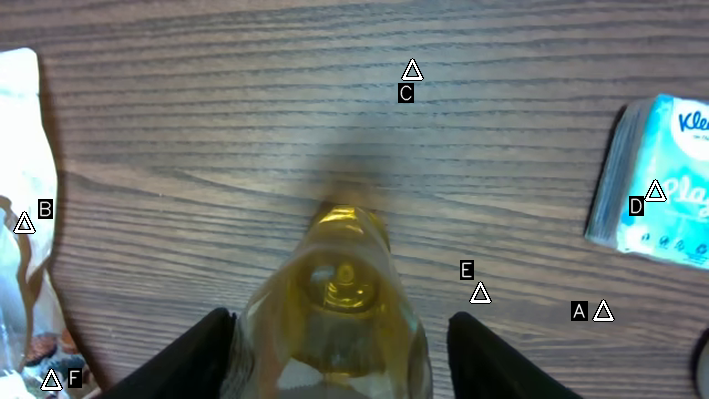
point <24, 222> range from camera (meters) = 0.185
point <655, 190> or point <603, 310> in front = point <655, 190>
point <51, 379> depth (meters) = 0.181
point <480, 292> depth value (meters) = 0.196
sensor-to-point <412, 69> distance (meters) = 0.189
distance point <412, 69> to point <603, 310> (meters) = 0.168
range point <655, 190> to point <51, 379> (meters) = 0.308
